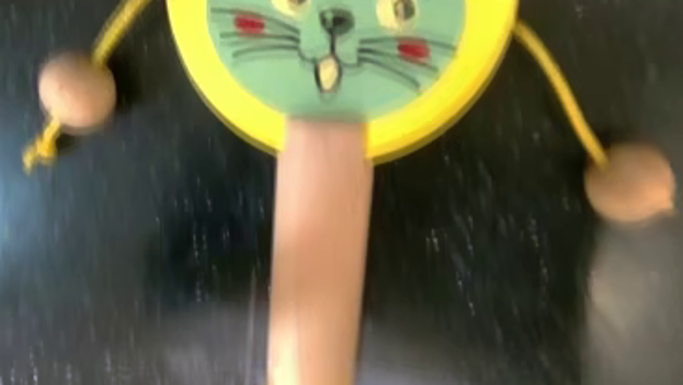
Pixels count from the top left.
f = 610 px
Prompt: Distance of the wooden handle at [313, 294] relative to the rattle drum toy at [341, 15], in cm? Write numbers in words.
Response: Four centimetres.

Prompt: Distance of the point at [51, 147] relative to the point at [60, 118], in cm? Write numbers in words.
Response: One centimetre.

Prompt: Distance of the point at [423, 47] relative to the point at [484, 348], in cm? Write numbers in words.
Response: Six centimetres.

Prompt: Distance of the point at [659, 246] relative to the point at [468, 21], in cm? Write numbers in words.
Response: Five centimetres.

Prompt: is the point at [423, 47] further away than 16 centimetres from cam
Response: No.

Prompt: How far is the rattle drum toy at [341, 15] from where the picture was taken, in cm? Write numbers in words.
Response: Nine centimetres.

